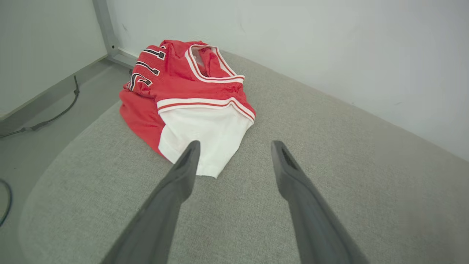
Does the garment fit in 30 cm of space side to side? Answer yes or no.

yes

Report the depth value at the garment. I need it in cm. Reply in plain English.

It's roughly 27.2 cm from the lens.

